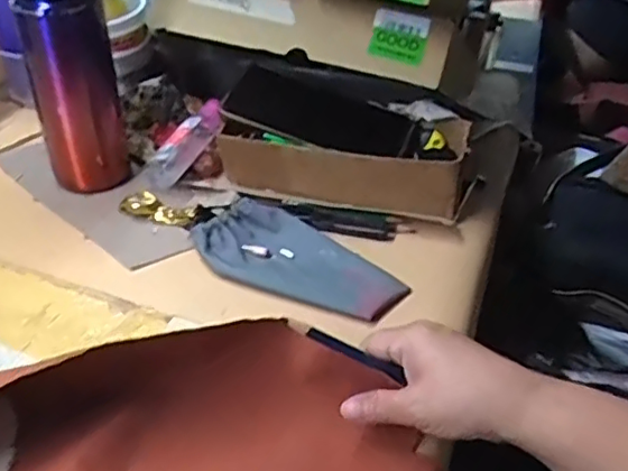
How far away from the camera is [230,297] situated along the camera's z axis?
0.523 meters

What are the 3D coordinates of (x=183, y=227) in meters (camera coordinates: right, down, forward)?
(-0.114, -0.007, 0.580)

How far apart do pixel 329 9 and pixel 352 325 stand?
0.297 m

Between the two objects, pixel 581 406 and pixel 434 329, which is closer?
pixel 581 406

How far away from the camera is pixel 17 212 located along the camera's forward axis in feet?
1.974

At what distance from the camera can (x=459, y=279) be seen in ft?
1.854

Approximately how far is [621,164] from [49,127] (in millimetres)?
591

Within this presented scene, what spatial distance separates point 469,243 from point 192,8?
0.337 meters

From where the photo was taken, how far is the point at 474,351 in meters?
0.371

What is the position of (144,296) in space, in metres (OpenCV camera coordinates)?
(-0.135, 0.048, 0.525)

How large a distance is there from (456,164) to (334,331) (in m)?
0.178

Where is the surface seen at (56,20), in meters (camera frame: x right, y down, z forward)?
(-0.206, -0.172, 0.531)

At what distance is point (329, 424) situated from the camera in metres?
0.395

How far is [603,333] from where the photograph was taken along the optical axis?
0.707 m

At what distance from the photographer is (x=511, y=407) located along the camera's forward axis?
347 mm

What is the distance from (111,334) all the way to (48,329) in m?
0.046

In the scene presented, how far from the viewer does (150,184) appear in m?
0.608

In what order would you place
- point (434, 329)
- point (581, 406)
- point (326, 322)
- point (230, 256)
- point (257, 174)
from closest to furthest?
point (581, 406), point (434, 329), point (326, 322), point (230, 256), point (257, 174)

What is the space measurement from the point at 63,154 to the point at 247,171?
0.550 ft

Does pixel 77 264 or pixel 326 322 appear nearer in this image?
pixel 326 322

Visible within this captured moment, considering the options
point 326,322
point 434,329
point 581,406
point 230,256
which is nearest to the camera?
point 581,406

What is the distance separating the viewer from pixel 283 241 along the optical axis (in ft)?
1.852

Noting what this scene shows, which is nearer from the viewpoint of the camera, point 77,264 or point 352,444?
point 352,444
